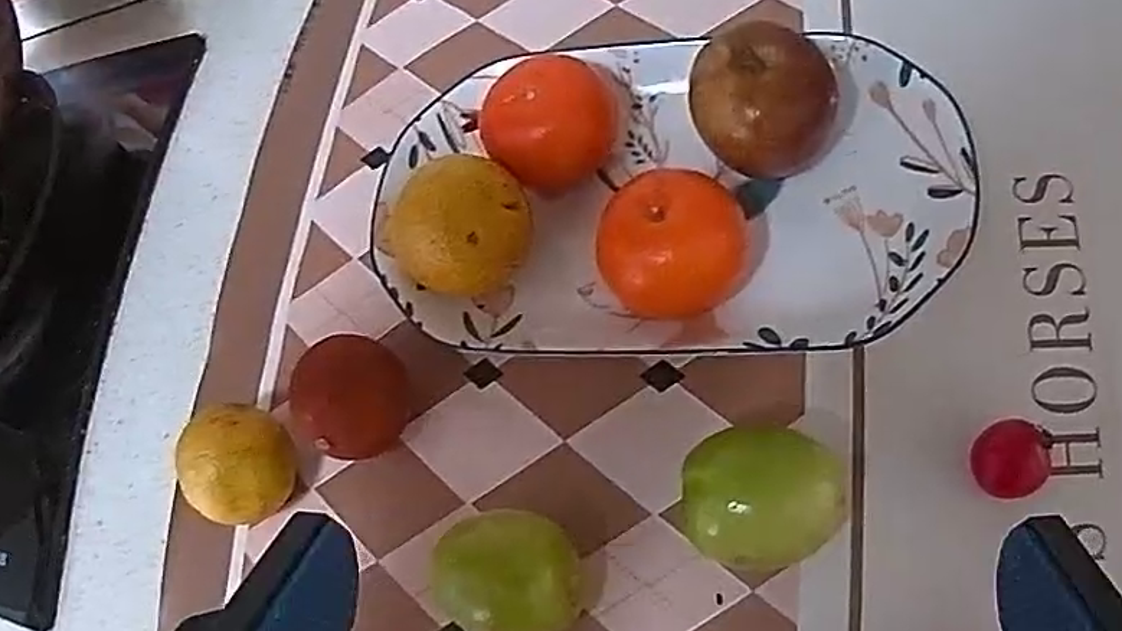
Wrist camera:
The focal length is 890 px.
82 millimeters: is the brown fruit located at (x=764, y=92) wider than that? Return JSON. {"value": false}
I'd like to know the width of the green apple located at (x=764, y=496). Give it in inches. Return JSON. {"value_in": 2.4}
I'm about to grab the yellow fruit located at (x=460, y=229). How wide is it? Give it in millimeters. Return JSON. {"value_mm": 61}
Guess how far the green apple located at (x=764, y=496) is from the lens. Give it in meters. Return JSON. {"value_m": 0.307}
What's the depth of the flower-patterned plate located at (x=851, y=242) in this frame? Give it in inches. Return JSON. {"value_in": 15.1}
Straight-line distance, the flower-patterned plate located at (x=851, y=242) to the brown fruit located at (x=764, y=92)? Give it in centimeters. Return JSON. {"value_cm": 7.7}
